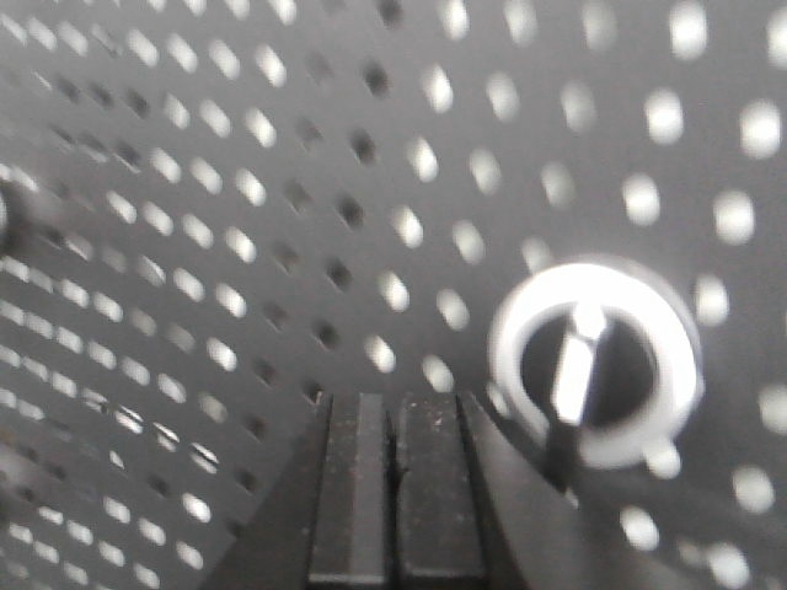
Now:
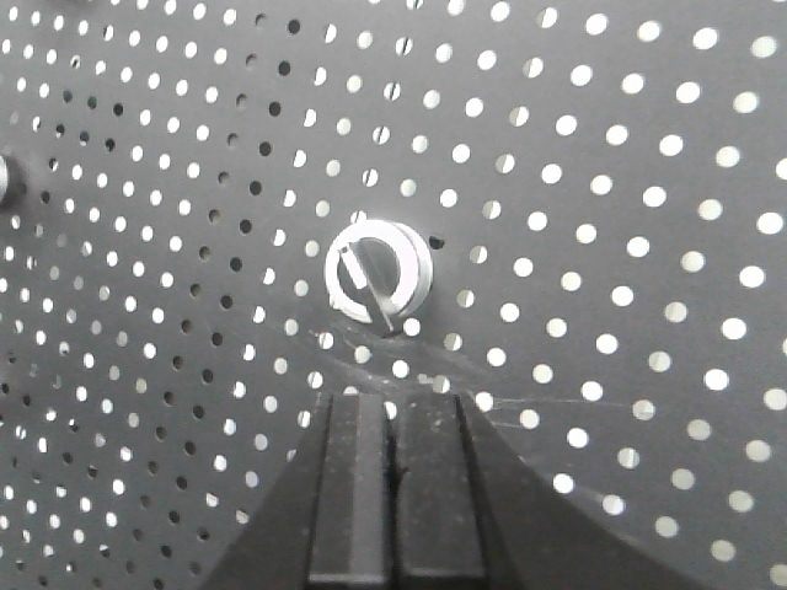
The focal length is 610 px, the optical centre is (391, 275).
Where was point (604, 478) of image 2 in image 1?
out of view
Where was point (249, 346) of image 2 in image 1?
hidden
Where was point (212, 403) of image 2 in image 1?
hidden
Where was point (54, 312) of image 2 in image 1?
[77, 398]
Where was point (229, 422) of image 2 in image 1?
hidden
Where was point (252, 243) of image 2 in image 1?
[352, 305]
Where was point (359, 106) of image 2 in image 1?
[534, 66]
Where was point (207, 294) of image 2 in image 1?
[285, 381]
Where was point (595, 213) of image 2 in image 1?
out of view
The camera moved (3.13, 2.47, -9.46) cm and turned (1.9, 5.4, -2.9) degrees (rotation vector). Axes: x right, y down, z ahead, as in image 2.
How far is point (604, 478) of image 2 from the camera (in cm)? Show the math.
Match in image 1: out of view, so can't triangulate
Depth by eye ~ 19.5 cm
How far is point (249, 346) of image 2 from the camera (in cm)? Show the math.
Match in image 1: hidden, so can't triangulate
Depth by eye ~ 25.0 cm
